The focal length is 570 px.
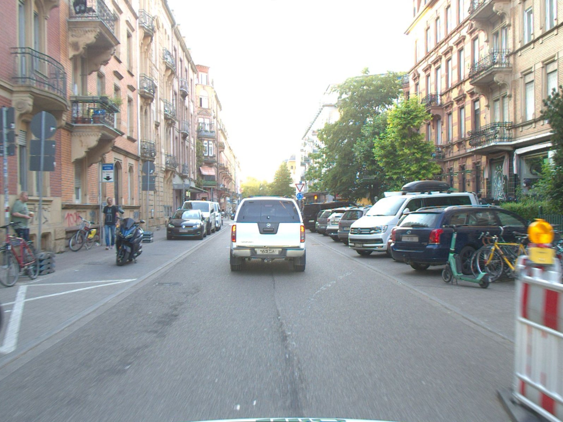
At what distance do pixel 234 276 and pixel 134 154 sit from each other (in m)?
18.9

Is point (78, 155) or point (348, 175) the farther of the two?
point (348, 175)

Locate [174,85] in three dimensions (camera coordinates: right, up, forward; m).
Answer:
(-8.57, 9.56, 45.18)

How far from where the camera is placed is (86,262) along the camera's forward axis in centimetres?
1562

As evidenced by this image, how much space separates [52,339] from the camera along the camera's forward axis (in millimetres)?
6575

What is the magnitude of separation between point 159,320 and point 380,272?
776 cm

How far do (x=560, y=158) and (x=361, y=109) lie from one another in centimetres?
3199

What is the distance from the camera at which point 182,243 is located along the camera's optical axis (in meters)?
24.2

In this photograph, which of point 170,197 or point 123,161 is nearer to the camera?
point 123,161

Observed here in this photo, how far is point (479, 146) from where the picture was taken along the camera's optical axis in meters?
31.2

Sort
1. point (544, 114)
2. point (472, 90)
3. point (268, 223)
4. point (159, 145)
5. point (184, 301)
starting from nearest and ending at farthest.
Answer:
point (184, 301)
point (268, 223)
point (544, 114)
point (472, 90)
point (159, 145)

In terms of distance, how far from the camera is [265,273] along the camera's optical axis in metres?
13.5

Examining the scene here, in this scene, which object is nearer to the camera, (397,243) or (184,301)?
(184,301)

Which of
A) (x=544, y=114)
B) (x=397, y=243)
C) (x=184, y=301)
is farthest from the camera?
(x=544, y=114)

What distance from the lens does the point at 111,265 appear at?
14854 mm

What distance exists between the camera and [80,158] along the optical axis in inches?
785

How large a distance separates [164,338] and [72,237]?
13600mm

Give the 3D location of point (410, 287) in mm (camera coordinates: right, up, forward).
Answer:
(2551, -1442, 11306)

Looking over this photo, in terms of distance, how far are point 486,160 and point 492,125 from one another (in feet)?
13.0

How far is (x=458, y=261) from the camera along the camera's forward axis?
37.6 feet

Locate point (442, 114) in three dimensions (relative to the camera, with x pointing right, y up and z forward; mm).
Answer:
(11512, 6606, 40755)

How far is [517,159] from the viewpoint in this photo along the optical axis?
95.0 ft

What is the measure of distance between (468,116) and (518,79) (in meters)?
6.53
